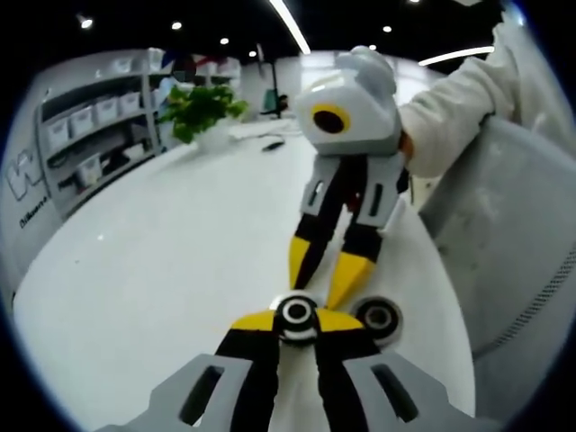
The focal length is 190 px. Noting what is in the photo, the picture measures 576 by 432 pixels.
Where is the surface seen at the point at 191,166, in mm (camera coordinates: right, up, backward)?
(-325, 174, -541)

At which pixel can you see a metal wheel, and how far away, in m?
(297, 315), 0.122 m

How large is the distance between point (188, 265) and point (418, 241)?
27.4 centimetres

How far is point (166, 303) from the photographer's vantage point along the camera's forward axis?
147 millimetres

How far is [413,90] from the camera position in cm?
313.0

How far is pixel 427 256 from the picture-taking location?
0.174m

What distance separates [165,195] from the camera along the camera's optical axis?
37.0 centimetres

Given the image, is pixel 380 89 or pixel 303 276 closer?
pixel 380 89

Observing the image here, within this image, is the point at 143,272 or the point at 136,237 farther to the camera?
the point at 136,237

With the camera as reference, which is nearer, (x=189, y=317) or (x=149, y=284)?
(x=189, y=317)

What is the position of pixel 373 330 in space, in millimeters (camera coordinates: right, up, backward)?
(55, -74, -105)

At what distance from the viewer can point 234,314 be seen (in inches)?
5.64

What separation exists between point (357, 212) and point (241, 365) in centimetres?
12.2

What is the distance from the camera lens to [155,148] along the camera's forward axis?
1790 millimetres

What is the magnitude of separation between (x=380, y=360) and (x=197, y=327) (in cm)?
14.4

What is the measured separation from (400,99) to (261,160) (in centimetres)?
481.1

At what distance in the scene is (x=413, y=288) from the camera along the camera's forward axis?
0.479ft

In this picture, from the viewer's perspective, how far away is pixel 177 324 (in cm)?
13.0
